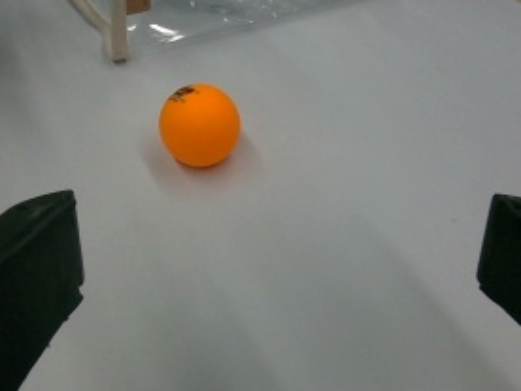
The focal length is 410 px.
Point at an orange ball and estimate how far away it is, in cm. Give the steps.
Position in the image: (199, 118)
Opposite edges: (171, 96), (229, 153)
Span in the image = √((229 − 171)² + (153 − 96)²) = 81 px
True span ≈ 3.8 cm
Distance from the camera = focal length × true span ÷ span in the image = 410 × 3.8 ÷ 81 = 19.2 cm
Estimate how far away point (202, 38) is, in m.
0.284
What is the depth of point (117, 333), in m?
0.158
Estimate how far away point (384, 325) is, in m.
0.168
